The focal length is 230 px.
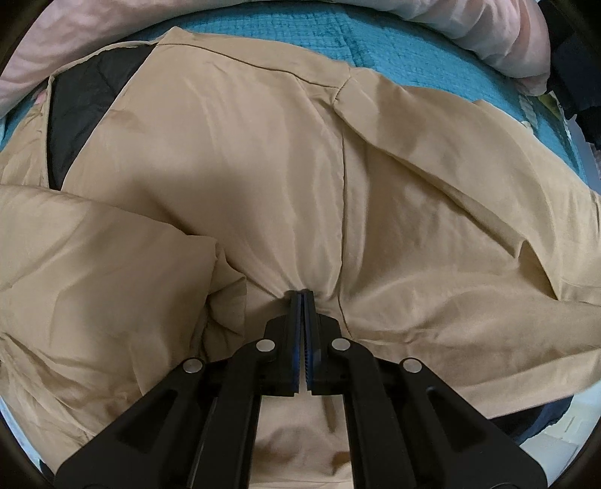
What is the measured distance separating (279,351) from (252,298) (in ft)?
0.122

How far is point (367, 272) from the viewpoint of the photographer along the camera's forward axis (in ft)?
0.361

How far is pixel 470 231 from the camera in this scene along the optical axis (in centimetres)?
9.1

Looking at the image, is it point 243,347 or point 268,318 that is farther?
point 268,318

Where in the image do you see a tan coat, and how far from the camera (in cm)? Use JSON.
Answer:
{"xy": [233, 180], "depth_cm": 10.6}

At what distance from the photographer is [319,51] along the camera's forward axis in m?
0.137

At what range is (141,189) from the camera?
9.8 cm

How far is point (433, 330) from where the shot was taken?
9.9 cm

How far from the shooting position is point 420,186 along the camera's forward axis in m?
0.099

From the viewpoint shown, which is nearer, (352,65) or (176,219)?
(176,219)

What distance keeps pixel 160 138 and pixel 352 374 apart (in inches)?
5.51

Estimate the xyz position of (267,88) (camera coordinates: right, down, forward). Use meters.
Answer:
(-0.019, -0.094, 0.115)

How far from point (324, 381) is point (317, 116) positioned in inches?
4.96

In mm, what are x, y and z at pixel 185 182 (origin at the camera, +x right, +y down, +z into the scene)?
(-57, -31, 102)

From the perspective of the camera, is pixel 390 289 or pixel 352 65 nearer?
pixel 390 289

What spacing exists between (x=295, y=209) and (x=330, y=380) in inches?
3.10

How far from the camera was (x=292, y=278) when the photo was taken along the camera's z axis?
0.366ft

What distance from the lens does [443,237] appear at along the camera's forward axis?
95 mm
